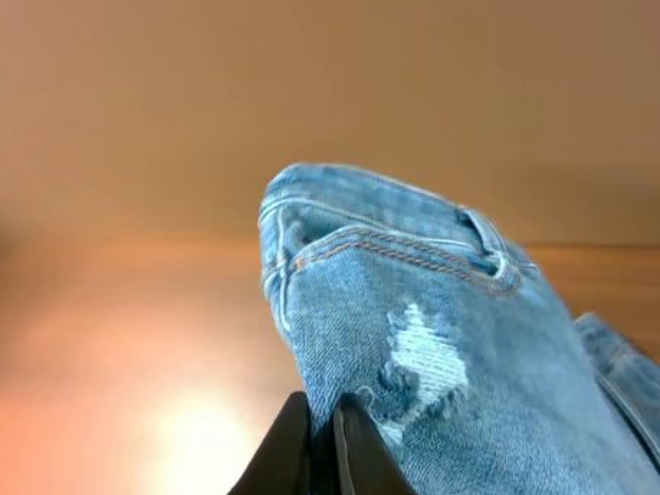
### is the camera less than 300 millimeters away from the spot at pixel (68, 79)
No

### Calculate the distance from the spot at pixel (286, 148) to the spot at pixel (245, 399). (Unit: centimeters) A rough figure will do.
About 27 centimeters, straight-line.

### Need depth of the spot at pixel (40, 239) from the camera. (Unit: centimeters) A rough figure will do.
The depth is 80 centimeters.

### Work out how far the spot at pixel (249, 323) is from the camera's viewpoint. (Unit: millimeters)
Depth: 553 millimeters.

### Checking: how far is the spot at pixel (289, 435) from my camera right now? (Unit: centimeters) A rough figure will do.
Maybe 7 centimeters.

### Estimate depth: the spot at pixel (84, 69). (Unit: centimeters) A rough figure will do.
47 centimeters from the camera.

